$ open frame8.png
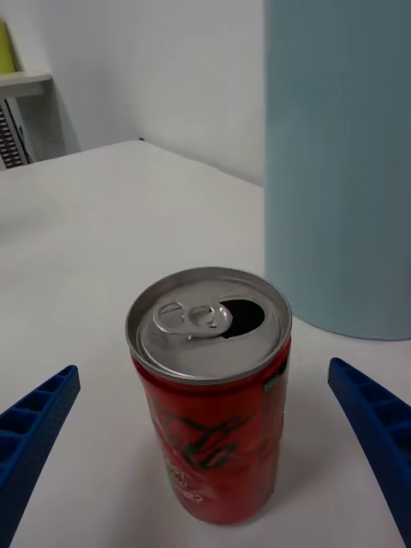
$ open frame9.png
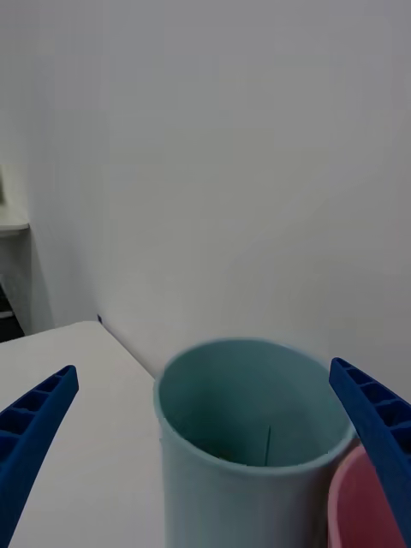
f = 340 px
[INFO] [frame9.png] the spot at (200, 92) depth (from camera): 40.4 cm
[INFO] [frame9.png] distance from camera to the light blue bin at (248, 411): 38.0 cm
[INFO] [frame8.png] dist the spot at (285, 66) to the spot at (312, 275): 12.1 cm
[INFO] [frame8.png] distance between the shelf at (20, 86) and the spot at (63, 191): 103.2 cm
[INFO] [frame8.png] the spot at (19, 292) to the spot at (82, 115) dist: 96.4 cm
